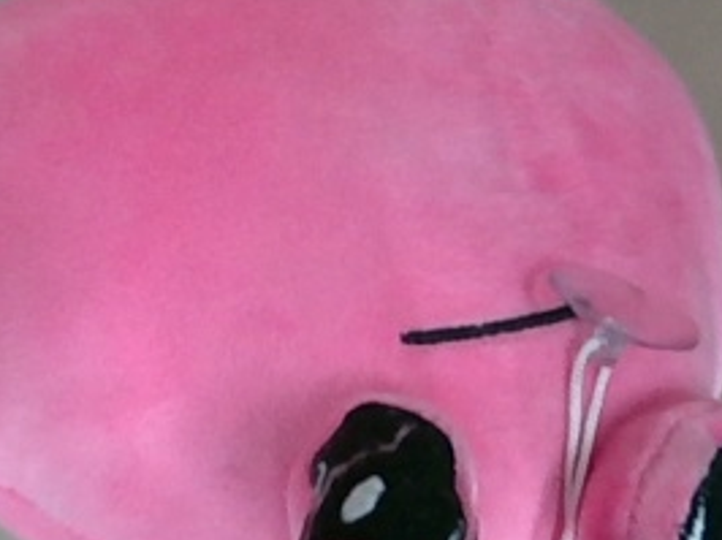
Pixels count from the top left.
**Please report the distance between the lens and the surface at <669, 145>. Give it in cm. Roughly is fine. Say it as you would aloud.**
Twenty-one centimetres.

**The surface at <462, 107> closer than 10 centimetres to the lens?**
No.

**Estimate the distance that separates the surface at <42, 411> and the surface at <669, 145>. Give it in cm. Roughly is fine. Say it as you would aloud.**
Thirteen centimetres.

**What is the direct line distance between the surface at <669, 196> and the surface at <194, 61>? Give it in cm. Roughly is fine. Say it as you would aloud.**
Ten centimetres.

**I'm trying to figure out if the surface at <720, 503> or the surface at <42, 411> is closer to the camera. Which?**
The surface at <720, 503>.

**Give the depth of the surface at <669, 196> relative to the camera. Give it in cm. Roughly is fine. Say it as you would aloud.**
Twenty centimetres.

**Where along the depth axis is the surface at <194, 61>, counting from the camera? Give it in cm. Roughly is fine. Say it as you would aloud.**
Twenty centimetres.

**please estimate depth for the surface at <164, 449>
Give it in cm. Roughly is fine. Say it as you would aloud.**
Eighteen centimetres.

